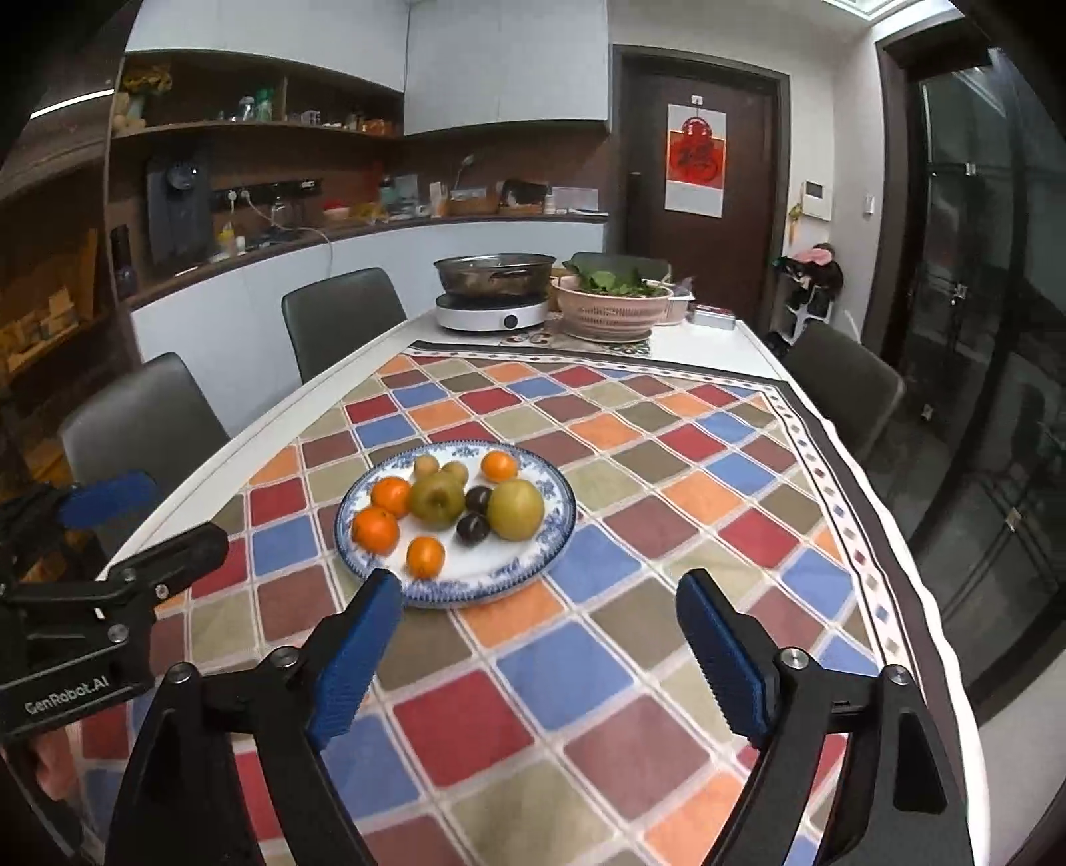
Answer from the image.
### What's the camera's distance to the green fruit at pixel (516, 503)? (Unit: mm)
322 millimetres

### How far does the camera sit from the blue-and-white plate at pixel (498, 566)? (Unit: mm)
311 millimetres

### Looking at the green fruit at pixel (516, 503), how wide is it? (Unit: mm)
45 millimetres

